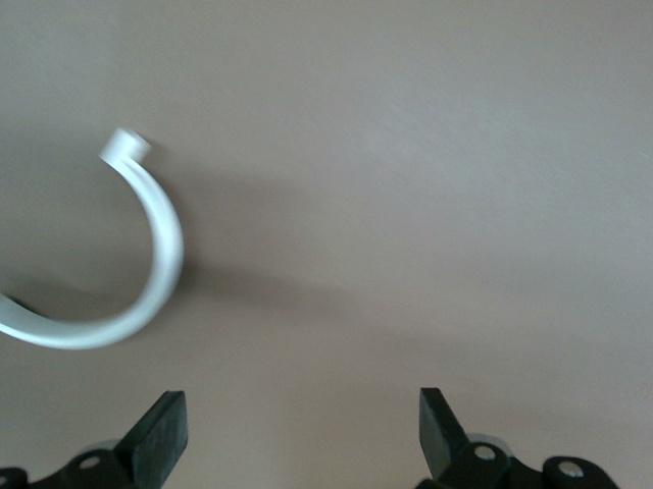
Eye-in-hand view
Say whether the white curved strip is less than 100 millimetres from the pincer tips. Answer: no
